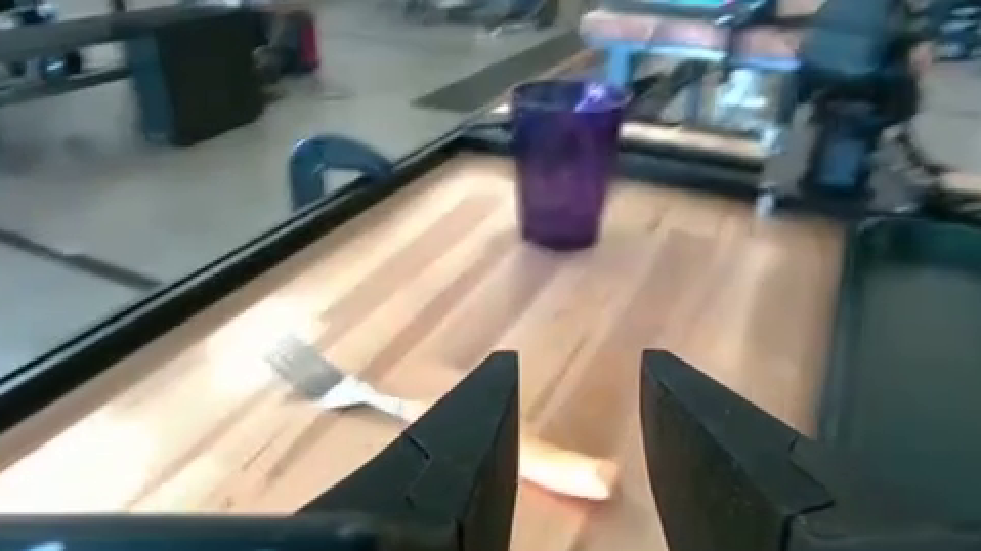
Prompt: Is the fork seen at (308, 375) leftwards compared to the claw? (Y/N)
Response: Y

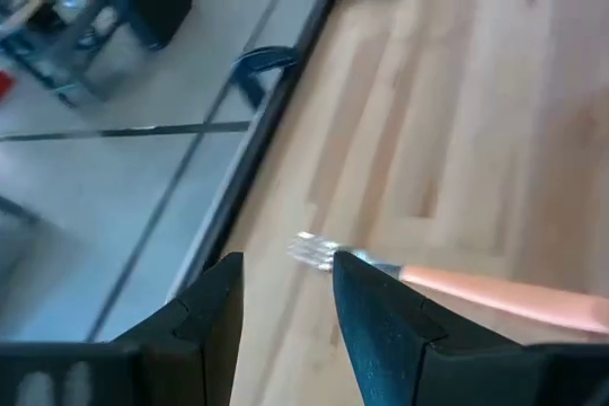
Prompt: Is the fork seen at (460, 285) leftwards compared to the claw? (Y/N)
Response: N

